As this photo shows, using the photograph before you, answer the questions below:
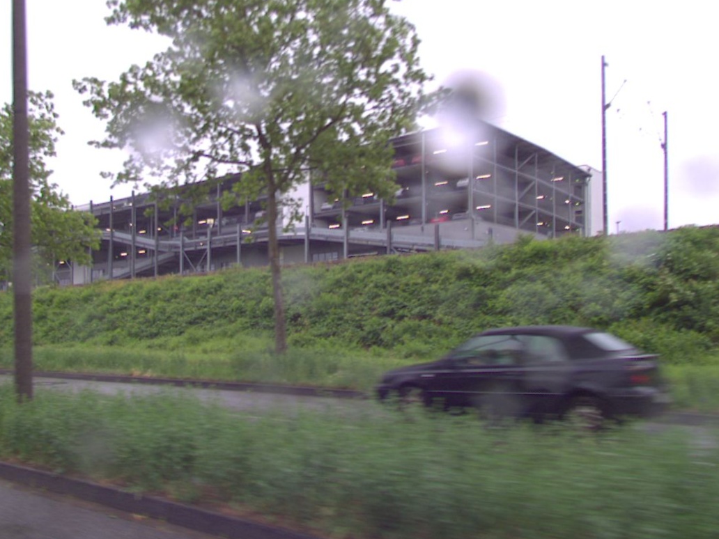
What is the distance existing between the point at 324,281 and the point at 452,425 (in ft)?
91.8

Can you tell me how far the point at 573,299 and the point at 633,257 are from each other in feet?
12.3

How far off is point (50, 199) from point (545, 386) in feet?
77.9

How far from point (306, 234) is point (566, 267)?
148 ft

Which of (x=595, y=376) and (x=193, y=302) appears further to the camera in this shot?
(x=193, y=302)

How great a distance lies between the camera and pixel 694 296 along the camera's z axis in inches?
1032

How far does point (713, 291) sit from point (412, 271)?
1474 centimetres

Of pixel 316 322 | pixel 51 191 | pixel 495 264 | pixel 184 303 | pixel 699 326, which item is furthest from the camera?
pixel 184 303

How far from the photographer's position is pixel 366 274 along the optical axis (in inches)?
1541

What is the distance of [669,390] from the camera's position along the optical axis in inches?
344

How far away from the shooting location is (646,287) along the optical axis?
28611mm

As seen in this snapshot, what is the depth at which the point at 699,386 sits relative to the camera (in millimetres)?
8378

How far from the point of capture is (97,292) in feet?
181

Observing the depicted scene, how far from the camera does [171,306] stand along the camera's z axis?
146 ft

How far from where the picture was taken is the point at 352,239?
71423 millimetres

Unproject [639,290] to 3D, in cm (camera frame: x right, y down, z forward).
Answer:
(1072, 86, 2844)

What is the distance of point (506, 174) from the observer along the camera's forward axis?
81124 millimetres

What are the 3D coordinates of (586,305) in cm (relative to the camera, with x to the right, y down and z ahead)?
(875, 143, 2839)

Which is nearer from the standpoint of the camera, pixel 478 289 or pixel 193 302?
pixel 478 289

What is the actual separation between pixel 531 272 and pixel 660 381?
23700mm

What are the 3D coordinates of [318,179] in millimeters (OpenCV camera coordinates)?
(-1253, -2573, 20758)

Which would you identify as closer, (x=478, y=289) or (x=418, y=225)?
(x=478, y=289)

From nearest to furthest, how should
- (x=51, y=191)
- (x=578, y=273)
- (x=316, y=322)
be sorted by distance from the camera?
(x=51, y=191) < (x=578, y=273) < (x=316, y=322)
